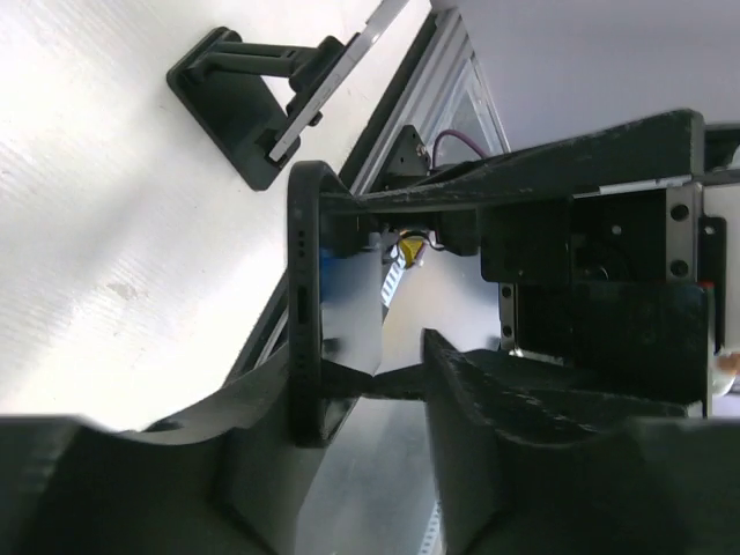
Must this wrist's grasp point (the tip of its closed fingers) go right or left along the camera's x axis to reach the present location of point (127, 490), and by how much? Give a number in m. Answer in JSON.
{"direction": "left", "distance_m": 0.025}

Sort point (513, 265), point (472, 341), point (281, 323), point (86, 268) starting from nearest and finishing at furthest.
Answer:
point (513, 265) → point (86, 268) → point (281, 323) → point (472, 341)

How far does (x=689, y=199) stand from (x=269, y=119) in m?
0.318

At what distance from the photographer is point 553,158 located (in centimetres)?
16.7

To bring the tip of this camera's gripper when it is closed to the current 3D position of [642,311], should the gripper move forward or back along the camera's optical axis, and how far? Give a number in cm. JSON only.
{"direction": "forward", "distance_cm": 2.4}

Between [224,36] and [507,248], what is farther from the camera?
[224,36]

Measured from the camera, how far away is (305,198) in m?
0.125

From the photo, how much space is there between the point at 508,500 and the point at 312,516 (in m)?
0.502

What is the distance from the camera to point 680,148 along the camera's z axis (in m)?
0.147

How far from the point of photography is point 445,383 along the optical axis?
11.1 cm

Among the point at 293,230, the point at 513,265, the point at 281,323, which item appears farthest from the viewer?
the point at 281,323

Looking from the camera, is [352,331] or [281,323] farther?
[281,323]

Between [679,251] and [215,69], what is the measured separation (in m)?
0.306

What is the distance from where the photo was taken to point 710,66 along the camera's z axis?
0.551 metres

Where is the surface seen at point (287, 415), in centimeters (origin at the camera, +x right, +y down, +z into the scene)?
(-2.2, 3.4, 11.6)

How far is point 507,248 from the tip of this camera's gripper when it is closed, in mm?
103

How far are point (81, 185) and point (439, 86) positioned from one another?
1.555 feet

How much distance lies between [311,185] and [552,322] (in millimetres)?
137

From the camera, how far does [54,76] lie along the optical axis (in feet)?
0.865

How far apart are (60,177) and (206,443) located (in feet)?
0.924

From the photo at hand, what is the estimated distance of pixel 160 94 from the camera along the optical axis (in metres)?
0.314

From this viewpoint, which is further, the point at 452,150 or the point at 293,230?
the point at 452,150

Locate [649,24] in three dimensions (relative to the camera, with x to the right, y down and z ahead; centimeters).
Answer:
(33.2, -31.2, 53.9)

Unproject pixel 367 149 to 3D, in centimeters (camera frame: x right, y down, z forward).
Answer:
(-0.6, -15.1, 50.7)

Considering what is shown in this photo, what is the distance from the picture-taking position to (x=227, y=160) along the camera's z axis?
0.363 metres

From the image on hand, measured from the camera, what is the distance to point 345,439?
0.531 metres

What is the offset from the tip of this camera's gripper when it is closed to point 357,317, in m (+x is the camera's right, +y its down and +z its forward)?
(-0.004, -0.005, 0.021)
